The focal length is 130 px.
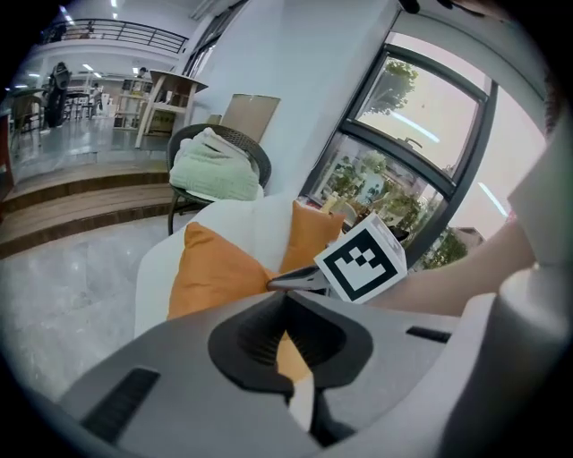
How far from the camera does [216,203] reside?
1.425 ft

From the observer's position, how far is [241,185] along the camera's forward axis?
0.519 metres

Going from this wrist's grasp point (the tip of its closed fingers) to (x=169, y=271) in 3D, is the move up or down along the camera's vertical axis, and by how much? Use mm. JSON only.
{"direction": "down", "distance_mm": 68}

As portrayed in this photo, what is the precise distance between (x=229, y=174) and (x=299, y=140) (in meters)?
0.473

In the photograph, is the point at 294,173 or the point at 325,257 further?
the point at 294,173

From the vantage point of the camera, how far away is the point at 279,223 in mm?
540

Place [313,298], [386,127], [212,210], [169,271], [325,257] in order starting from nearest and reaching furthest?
[313,298]
[325,257]
[169,271]
[212,210]
[386,127]

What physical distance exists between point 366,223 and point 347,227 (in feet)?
3.001

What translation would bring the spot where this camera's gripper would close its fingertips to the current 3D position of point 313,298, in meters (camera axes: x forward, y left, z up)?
(-0.021, -0.013, 0.000)

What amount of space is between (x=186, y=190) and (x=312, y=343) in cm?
60.9

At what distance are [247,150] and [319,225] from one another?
2.270ft

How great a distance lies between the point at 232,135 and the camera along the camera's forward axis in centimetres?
73.1

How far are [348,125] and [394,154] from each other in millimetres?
374

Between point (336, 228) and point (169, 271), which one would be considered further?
point (336, 228)

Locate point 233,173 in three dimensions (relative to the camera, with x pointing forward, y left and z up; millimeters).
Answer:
(516, 212, 212)

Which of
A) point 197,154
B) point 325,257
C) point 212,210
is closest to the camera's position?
point 325,257

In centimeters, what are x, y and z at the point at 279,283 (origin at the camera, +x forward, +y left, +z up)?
(19.6, 0.8, -8.9)

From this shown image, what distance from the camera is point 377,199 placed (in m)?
0.880

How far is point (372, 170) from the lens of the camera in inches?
33.64

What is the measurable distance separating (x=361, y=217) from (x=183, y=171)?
0.855 m

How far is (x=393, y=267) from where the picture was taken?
0.097m

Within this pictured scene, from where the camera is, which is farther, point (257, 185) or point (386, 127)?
point (386, 127)

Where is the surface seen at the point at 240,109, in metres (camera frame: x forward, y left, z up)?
(0.929, 0.384, 0.997)

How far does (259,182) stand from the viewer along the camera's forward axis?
72.4 centimetres

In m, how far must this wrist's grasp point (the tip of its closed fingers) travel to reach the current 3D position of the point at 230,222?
0.389

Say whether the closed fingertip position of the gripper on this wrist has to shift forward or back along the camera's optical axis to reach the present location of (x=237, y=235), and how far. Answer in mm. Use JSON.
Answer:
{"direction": "forward", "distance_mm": 342}

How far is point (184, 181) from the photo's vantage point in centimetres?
43.6
